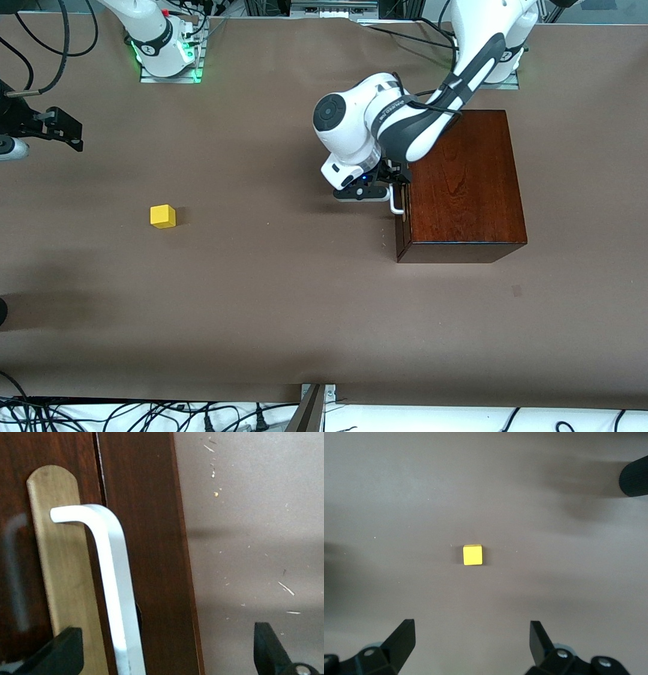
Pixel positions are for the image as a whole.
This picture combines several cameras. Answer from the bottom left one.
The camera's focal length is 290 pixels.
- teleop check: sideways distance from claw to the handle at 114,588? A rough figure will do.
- For the handle at 114,588: 2 centimetres to the left.
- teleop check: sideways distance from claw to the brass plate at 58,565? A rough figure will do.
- For the brass plate at 58,565: 5 centimetres to the left.
